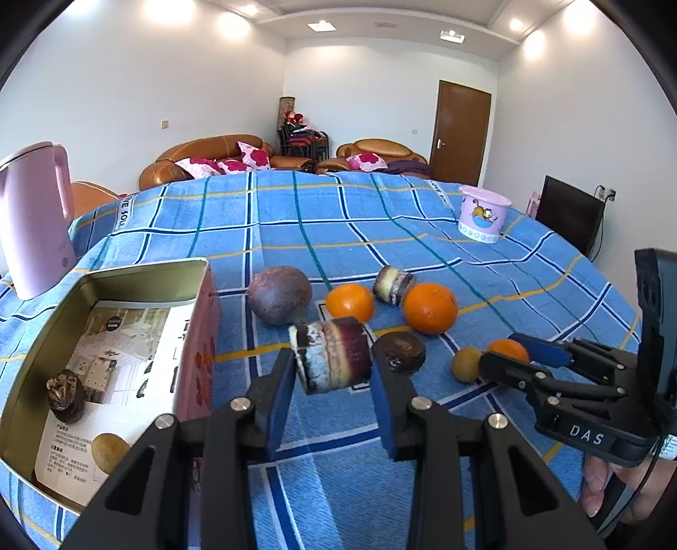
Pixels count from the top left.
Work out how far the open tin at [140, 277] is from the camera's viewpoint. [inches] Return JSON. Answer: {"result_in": 7.4}
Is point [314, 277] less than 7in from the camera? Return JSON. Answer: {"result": false}
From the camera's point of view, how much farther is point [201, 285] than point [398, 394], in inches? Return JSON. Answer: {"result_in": 3.1}
